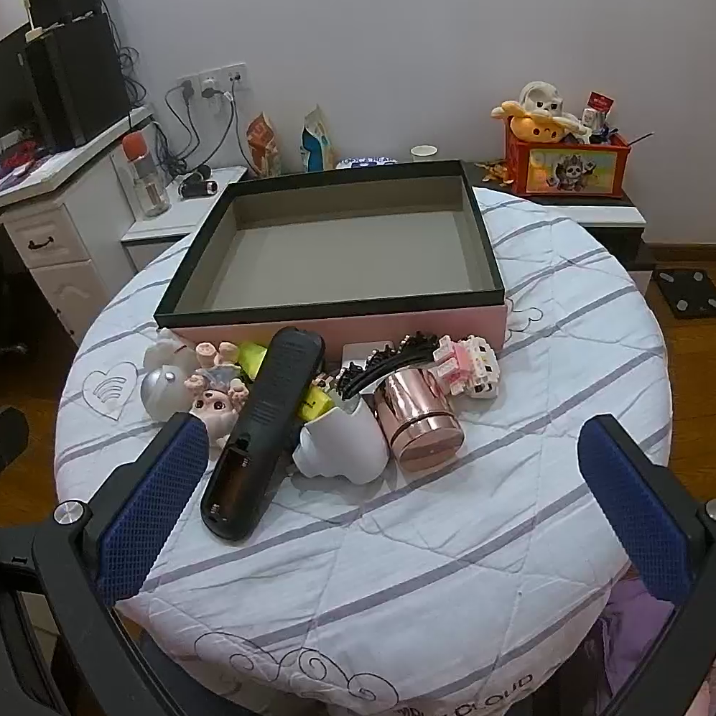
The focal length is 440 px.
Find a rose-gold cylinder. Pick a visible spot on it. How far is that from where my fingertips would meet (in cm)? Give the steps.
Where the fingertips would meet: pixel (394, 416), depth ≈ 12.9 cm
Rose-gold cylinder: pixel (420, 428), depth ≈ 25.8 cm
Forward = object depth - fingertip depth = 25.8 - 12.9 = 12.9 cm
Right of the fingertips ≈ 1.7 cm
Down from the fingertips ≈ 4.4 cm
Total distance = √(forward² + right² + down²) = √(12.9² + 1.7² + 4.4²) = 13.7 cm
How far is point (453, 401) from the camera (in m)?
0.31
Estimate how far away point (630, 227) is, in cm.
104.4
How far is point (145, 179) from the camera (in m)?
1.13
